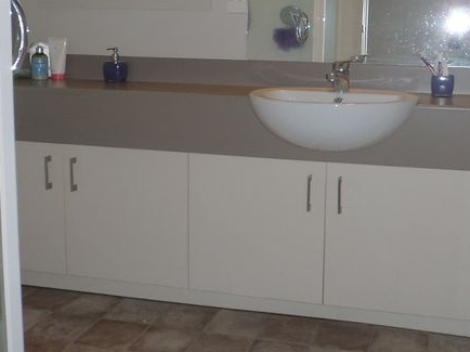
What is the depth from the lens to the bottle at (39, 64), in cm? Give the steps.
Opposite edges: (39, 42), (39, 81)
Physical size parallel to the image plane ≈ 16.5 cm
Size in pixels = 81 − 42 = 39 px
Focal length ≈ 600 px
Distance = focal length × physical size ÷ size in pixels = 600 × 16.5 ÷ 39 = 253.8 cm
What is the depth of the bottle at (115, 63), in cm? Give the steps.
Opposite edges: (115, 46), (115, 84)
Physical size parallel to the image plane ≈ 15.7 cm
Size in pixels = 84 − 46 = 38 px
Distance = focal length × physical size ÷ size in pixels = 600 × 15.7 ÷ 38 = 247.9 cm
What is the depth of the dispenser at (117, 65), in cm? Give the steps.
Opposite edges: (115, 46), (115, 83)
Physical size parallel to the image plane ≈ 15.6 cm
Size in pixels = 83 − 46 = 37 px
Distance = focal length × physical size ÷ size in pixels = 600 × 15.6 ÷ 37 = 253.0 cm
